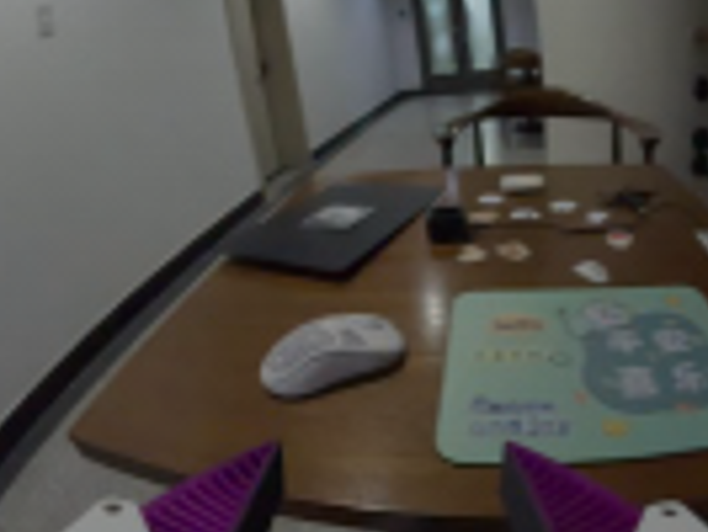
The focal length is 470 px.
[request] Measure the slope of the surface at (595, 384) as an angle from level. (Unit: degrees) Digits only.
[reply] 0
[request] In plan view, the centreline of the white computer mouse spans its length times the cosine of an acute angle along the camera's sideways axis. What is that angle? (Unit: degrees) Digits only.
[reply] 17
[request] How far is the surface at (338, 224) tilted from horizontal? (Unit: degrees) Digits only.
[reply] 1
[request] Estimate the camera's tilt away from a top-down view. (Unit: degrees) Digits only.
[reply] 64
